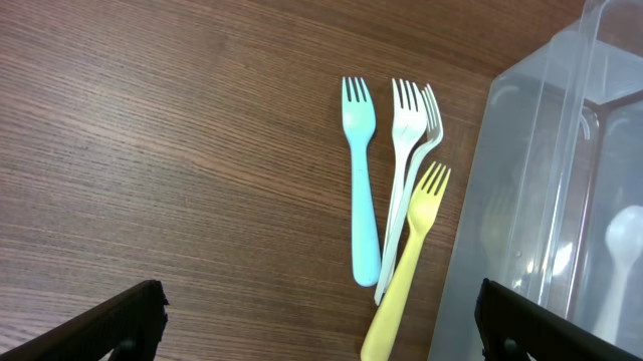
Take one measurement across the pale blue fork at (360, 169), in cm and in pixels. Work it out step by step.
True span: about 15.8 cm
Endpoints: (357, 78), (365, 286)
Apparent span = sqrt((365 - 357)^2 + (286 - 78)^2) = 208 px
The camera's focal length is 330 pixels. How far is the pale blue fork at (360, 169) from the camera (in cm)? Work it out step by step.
Depth = focal length * true span / apparent span = 330 * 15.8 / 208 = 25.1 cm
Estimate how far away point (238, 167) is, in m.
0.231
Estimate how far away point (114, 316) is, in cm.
7.3
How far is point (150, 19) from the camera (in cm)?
22.6
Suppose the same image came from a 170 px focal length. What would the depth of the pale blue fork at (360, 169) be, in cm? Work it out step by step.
Depth = focal length * true span / apparent span = 170 * 15.8 / 208 = 12.9 cm
